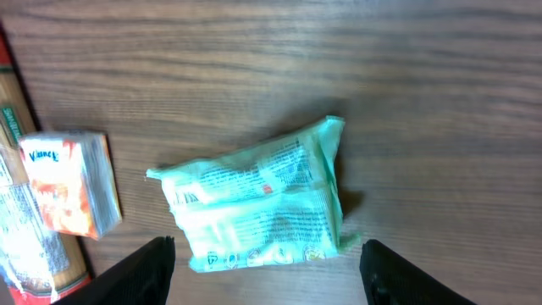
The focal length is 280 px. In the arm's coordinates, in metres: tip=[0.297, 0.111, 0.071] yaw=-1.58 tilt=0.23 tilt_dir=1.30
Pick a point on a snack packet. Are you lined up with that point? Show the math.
Snack packet: pixel (64, 158)
Where the gripper would land: (291, 181)
Gap right in the image ≈ -0.150 m
Gap up in the image ≈ -0.002 m
Image right, in the arm's axes = (cos(yaw), sin(yaw)) = (cos(-1.58), sin(-1.58)) = (-0.009, -1.000)
Image up, in the arm's axes = (-sin(yaw), cos(yaw)) = (1.000, -0.009)
Move = gap right × image right + gap up × image up = -0.150 × (-0.009, -1.000) + (-0.002) × (1.000, -0.009) = (-0.001, 0.150) m
New position = tip + move = (0.297, 0.111) + (-0.001, 0.150) = (0.296, 0.261) m
Distance to move = √((-0.001)² + 0.150²) = 0.150 m
Lined up (within 0.02 m)? 0.150 ≥ 0.02, so no
